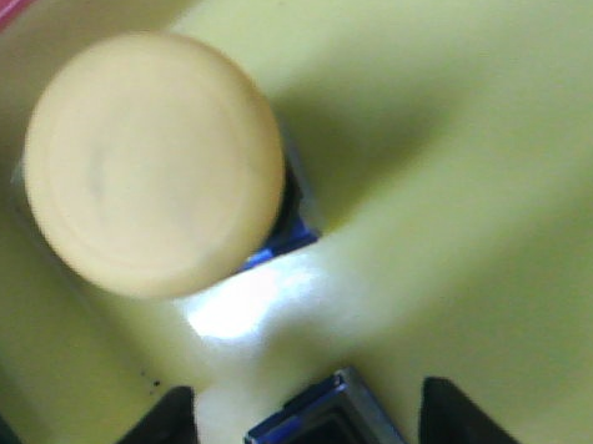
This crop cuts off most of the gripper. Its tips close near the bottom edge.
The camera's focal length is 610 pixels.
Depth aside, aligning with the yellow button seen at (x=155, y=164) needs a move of 25 mm to the left and 53 mm up.
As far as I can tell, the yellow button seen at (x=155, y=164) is 89 mm from the camera.
